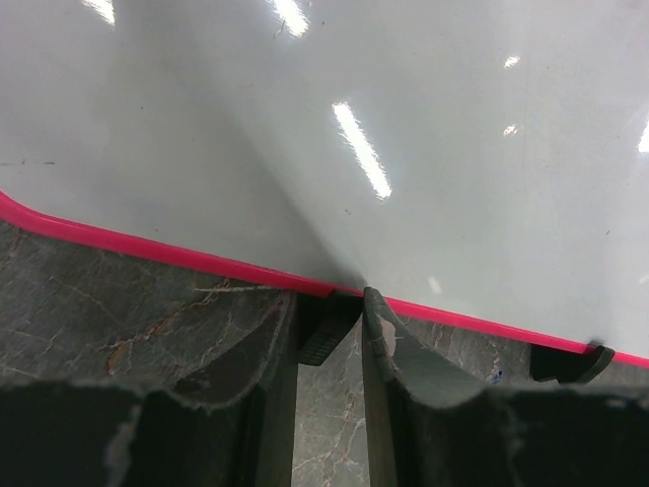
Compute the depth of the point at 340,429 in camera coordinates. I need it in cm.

Somewhere near 17.4 centimetres.

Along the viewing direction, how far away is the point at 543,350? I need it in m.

It's roughly 0.231 metres from the lens.

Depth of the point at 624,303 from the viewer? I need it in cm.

Close to 21.4 centimetres.

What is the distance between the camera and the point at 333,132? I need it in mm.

The camera is 144 millimetres from the point at 333,132.

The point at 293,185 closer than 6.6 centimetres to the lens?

Nope.

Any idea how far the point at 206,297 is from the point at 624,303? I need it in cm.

20.1 centimetres or so.

